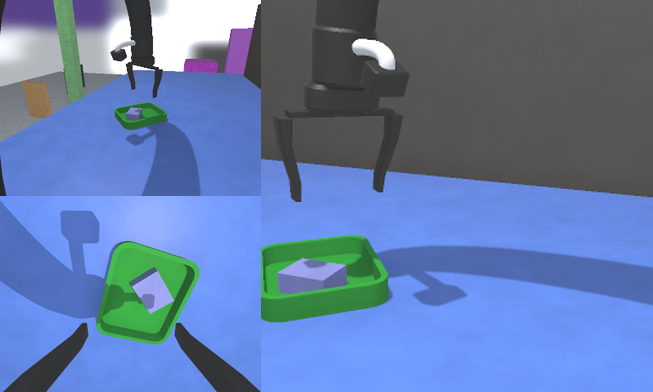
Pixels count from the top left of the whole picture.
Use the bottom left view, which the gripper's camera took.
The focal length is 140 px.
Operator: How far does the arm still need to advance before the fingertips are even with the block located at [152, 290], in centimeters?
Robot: 7.2
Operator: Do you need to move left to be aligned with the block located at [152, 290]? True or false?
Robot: False.
